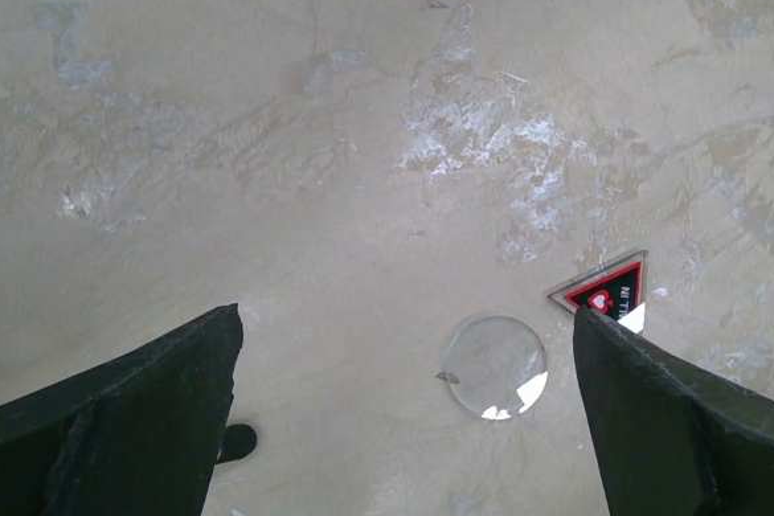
left/right shift for the dark triangular marker at (605, 289):
Right by 0.115 m
the dark triangular marker at (605, 289) camera range:
0.360 m
